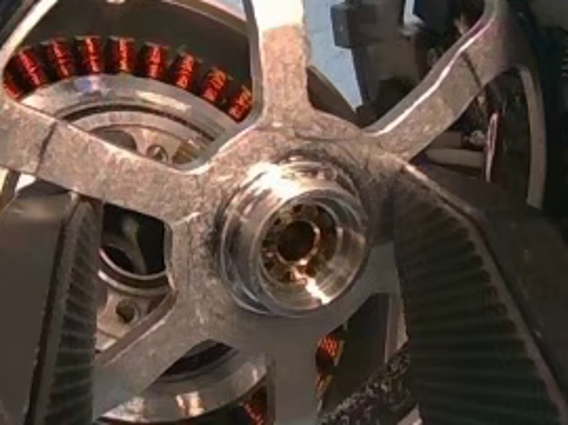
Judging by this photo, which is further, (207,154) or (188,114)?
(188,114)

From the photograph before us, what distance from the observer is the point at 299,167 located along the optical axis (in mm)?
90

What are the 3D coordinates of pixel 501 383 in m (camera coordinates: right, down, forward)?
(0.017, 0.014, 0.073)

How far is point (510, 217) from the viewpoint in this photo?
8.1cm

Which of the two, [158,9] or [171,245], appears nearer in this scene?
[171,245]

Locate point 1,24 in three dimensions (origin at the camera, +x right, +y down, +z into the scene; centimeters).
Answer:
(-2.7, -1.8, 7.7)

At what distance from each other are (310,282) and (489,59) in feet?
0.105

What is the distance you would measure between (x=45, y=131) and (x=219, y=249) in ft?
0.075

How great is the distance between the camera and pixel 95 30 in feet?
0.443

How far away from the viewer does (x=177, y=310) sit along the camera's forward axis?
93 mm

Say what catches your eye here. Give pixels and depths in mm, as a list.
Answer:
- spoked rotor (295, 234): 95 mm

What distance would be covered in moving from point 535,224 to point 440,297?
11 millimetres

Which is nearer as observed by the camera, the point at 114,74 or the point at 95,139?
the point at 95,139

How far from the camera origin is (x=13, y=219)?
7.7cm

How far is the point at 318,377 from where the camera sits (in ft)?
0.373

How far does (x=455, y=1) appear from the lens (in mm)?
108

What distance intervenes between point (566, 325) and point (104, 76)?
0.295ft

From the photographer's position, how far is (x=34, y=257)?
0.073 metres
